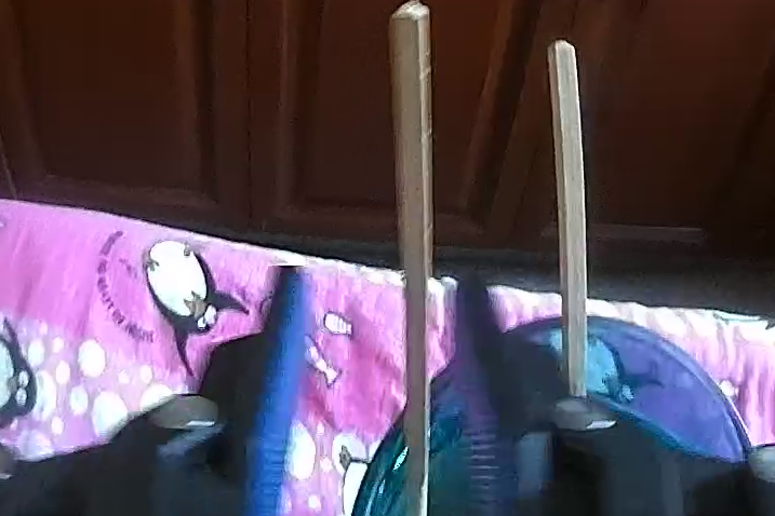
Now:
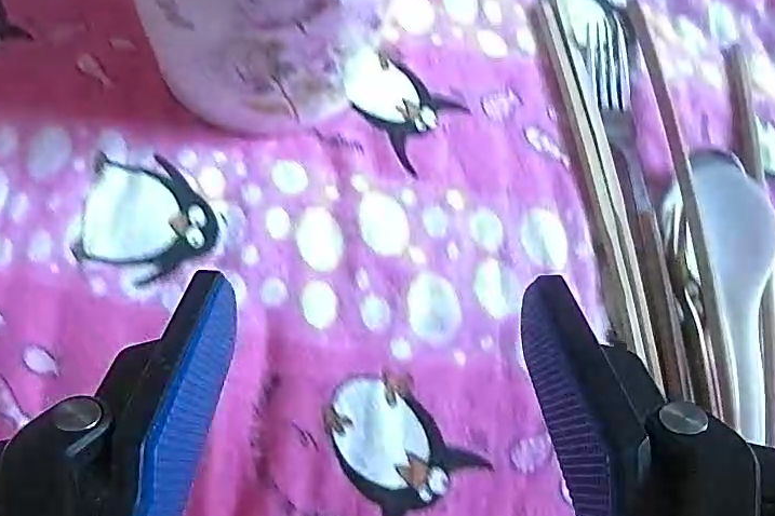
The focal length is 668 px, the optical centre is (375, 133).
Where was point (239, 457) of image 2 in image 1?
out of view
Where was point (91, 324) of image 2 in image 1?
out of view
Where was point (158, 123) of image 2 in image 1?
out of view
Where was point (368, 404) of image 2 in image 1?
out of view
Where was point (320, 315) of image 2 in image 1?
out of view
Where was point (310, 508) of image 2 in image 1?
out of view
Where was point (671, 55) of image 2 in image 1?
out of view
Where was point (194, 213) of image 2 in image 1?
out of view
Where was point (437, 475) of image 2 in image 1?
out of view
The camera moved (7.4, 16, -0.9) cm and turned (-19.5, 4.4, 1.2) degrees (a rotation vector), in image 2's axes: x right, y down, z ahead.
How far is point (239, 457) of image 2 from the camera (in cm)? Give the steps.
Same point in image 1: out of view, so can't triangulate
Depth by eye ~ 18.4 cm
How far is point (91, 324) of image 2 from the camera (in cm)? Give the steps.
Same point in image 1: out of view, so can't triangulate
Depth by eye ~ 20.1 cm
